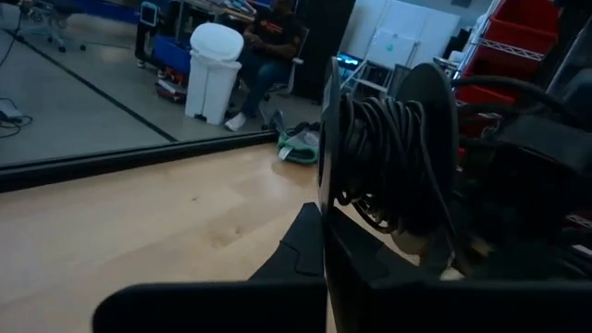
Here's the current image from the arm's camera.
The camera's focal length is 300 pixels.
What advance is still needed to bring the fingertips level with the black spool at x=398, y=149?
The axial distance from the jaws to the black spool at x=398, y=149 is 0.009m.

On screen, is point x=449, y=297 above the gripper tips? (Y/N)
N.

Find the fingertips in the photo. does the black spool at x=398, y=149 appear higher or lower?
In the photo, the black spool at x=398, y=149 appears higher than the fingertips.

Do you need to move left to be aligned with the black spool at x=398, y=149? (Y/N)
N

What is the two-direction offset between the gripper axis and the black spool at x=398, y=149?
The alignment correction needed for the black spool at x=398, y=149 in the gripper's frame is 0.027m right and 0.025m up.

